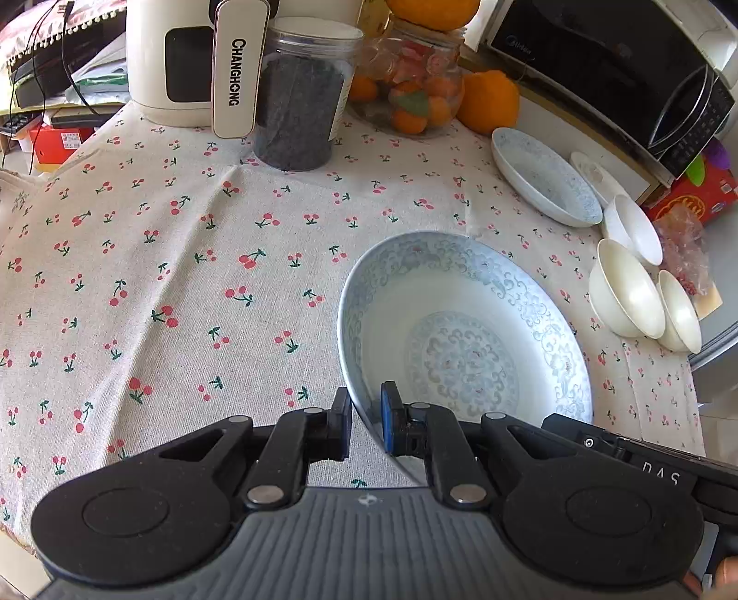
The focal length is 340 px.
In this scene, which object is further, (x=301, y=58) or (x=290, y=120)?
(x=290, y=120)

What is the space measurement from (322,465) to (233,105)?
246 millimetres

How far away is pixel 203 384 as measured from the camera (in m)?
0.164

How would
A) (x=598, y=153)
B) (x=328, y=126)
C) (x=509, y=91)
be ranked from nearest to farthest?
(x=328, y=126) < (x=509, y=91) < (x=598, y=153)

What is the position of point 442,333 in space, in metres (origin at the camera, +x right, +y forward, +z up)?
(0.046, 0.205, -0.013)

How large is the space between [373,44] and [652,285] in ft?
1.323

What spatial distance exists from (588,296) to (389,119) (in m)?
0.281

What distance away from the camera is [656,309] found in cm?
27.4

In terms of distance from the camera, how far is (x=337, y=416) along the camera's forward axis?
4.17 inches

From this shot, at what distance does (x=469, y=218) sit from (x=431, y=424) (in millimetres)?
243

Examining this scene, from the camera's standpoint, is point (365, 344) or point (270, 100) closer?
point (365, 344)

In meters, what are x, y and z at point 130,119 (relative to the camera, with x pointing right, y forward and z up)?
(-0.249, 0.254, 0.205)

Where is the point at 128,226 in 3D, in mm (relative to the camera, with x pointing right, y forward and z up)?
(-169, 196, 62)

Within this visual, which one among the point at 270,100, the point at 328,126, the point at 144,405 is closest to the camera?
the point at 144,405

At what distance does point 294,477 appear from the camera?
0.065 metres

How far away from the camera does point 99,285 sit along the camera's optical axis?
17.0cm

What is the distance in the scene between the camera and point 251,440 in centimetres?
8.8

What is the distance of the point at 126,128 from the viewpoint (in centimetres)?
24.6

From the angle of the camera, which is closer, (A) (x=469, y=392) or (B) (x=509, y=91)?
(A) (x=469, y=392)

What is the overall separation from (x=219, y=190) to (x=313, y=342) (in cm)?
13.7

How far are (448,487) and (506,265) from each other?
7.53 inches

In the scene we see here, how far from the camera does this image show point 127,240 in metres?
0.190

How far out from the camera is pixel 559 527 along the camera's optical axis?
45mm
